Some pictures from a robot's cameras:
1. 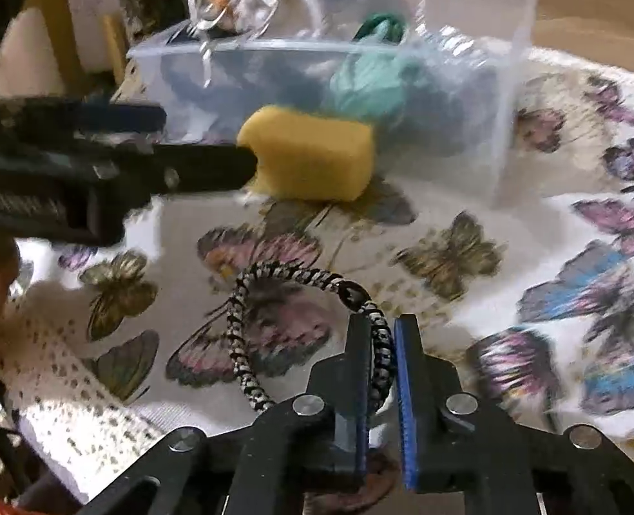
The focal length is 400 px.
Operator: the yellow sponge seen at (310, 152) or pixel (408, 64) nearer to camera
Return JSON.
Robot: {"value": "pixel (408, 64)"}
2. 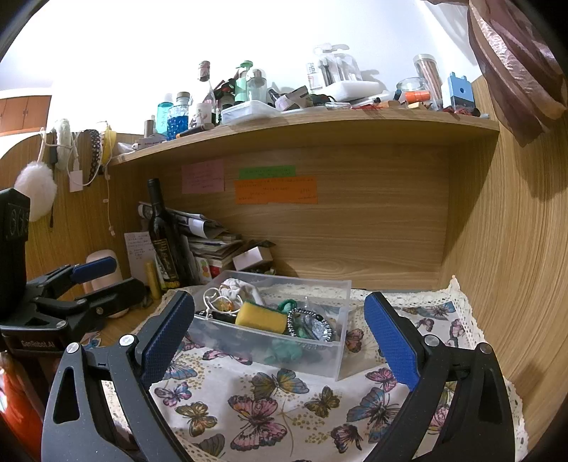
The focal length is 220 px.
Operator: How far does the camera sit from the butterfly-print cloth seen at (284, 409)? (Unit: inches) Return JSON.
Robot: {"value_in": 8.1}
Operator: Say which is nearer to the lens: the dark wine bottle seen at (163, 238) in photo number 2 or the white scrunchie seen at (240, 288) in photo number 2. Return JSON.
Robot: {"value": "white scrunchie"}
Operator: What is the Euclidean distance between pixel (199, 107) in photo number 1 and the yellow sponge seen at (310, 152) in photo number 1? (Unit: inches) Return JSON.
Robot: {"value_in": 4.6}
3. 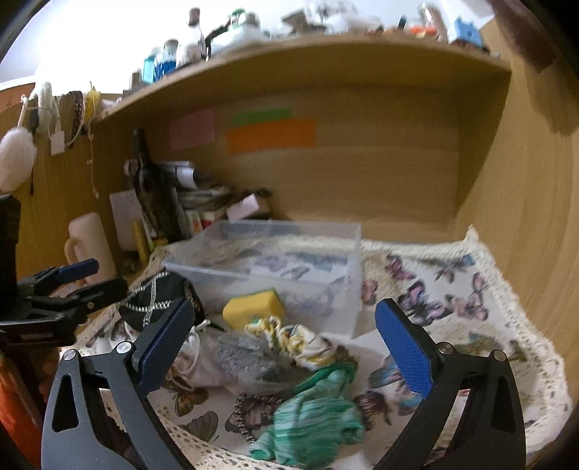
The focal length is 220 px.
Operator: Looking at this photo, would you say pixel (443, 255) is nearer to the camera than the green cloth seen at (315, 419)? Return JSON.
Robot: {"value": false}
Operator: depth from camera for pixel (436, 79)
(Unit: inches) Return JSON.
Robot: {"value_in": 9.3}
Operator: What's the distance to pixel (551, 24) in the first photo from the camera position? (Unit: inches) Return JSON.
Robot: {"value_in": 12.2}
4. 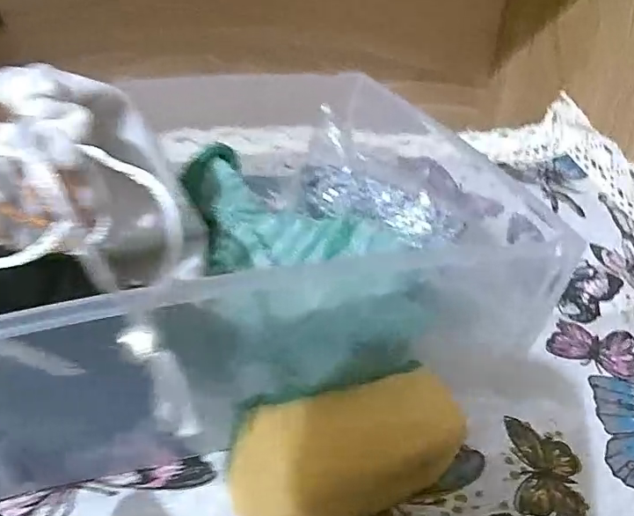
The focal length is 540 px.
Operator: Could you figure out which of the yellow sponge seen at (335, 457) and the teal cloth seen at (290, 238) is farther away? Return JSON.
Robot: {"value": "teal cloth"}
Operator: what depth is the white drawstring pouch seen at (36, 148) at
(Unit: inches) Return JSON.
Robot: {"value_in": 4.8}
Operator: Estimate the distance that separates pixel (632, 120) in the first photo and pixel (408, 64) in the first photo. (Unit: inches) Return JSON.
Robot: {"value_in": 7.1}
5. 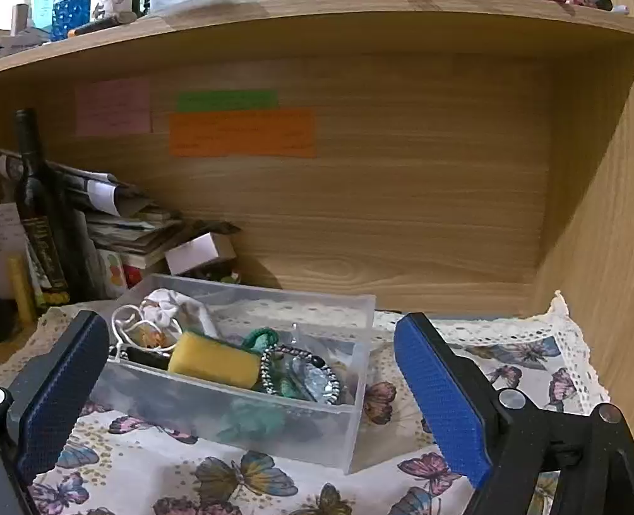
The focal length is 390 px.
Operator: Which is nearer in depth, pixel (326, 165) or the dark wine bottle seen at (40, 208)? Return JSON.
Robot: {"value": "dark wine bottle seen at (40, 208)"}
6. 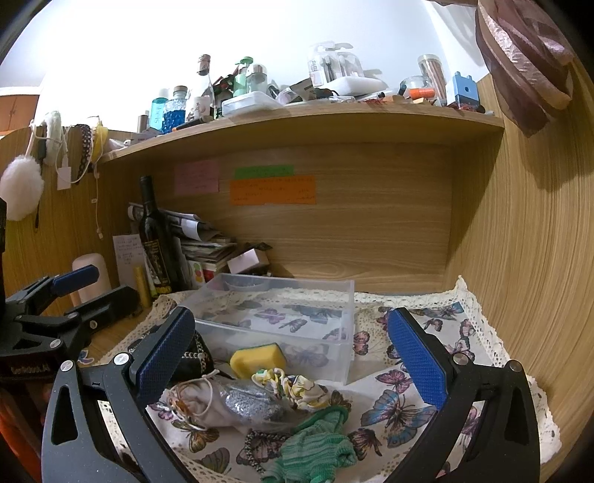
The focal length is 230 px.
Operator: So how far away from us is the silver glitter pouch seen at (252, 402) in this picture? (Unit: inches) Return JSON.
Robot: {"value_in": 7.1}
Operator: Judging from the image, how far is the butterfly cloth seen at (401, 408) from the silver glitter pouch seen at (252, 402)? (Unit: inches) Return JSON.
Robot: {"value_in": 6.3}
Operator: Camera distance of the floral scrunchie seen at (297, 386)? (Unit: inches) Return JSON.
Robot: {"value_in": 7.4}
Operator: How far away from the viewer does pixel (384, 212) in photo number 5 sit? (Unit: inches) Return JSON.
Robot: {"value_in": 19.6}
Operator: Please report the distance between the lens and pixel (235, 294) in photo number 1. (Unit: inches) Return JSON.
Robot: {"value_in": 5.9}
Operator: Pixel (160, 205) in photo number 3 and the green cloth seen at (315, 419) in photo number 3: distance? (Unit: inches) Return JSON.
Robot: {"value_in": 16.6}
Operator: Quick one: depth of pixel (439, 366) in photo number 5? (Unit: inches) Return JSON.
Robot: {"value_in": 3.7}
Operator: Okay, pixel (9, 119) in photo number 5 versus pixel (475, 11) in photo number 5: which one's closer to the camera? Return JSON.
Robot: {"value": "pixel (475, 11) in photo number 5"}
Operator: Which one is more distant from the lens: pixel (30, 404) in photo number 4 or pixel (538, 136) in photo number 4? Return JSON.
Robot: {"value": "pixel (538, 136) in photo number 4"}
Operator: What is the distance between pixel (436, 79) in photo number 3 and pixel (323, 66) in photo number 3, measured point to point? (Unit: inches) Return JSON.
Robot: {"value_in": 8.0}
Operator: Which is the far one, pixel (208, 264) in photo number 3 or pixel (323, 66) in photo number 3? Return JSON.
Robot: {"value": "pixel (208, 264) in photo number 3"}
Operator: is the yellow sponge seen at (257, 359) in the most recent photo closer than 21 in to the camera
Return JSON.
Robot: {"value": true}
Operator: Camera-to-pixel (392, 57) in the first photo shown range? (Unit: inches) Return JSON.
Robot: {"value_in": 6.0}
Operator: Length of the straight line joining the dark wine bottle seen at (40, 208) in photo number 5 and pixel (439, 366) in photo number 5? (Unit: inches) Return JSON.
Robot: {"value_in": 17.7}
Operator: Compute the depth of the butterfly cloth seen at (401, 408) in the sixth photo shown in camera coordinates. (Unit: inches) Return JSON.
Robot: {"value_in": 7.2}
